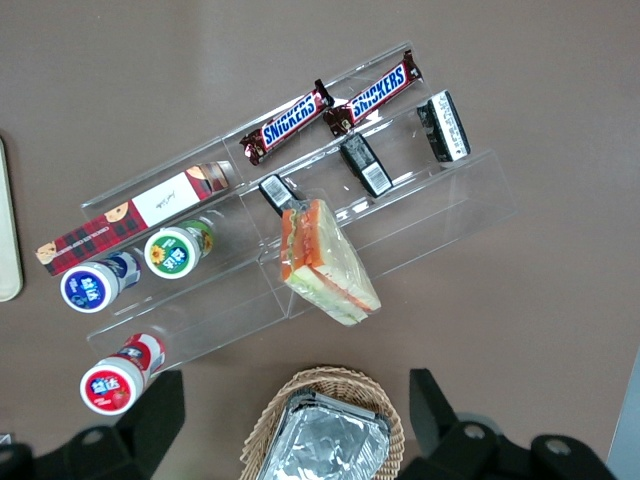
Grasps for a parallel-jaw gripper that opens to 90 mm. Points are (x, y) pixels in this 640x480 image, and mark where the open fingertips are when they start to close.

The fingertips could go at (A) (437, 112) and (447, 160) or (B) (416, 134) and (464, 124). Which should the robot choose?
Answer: B

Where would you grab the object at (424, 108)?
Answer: [[411, 137], [473, 130]]

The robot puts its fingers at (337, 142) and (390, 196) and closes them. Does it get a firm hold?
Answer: Yes

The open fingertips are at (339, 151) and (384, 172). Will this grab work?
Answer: No

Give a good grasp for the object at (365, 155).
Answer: [[347, 181], [384, 156]]

